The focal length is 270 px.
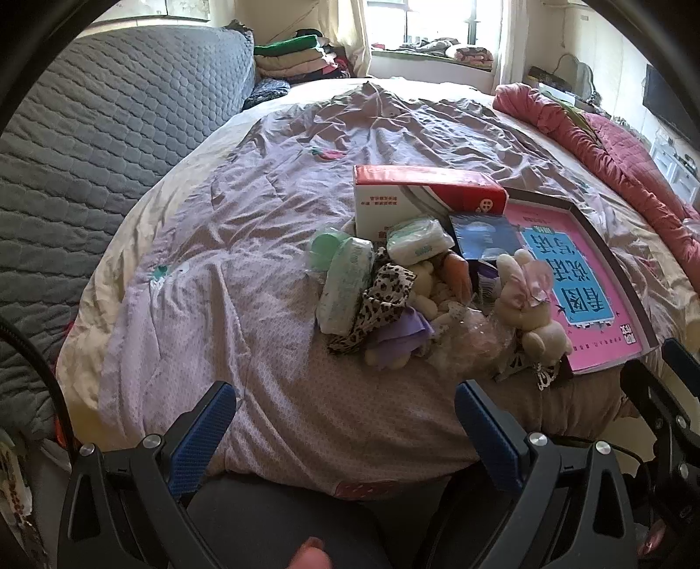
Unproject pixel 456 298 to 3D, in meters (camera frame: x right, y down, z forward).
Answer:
(0.095, -0.007, 0.221)

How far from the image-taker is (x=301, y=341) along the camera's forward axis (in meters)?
0.23

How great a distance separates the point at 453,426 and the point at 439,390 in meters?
0.03

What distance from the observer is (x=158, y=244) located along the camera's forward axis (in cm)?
32.0

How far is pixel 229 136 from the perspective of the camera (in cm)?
61.5

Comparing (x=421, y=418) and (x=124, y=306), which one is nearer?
(x=421, y=418)

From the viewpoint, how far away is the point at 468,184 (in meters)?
0.25

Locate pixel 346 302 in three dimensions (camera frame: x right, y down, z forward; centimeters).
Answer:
(-0.1, -0.3, 20.3)

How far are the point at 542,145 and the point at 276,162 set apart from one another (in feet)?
2.84

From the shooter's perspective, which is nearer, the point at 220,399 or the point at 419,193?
the point at 220,399

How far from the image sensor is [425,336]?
193mm

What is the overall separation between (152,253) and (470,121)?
2.904 feet

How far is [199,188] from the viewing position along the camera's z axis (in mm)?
413

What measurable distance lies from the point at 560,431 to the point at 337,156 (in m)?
0.57

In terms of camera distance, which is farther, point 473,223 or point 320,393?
point 473,223

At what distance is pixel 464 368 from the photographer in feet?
0.61

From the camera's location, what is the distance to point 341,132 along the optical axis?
0.53 m
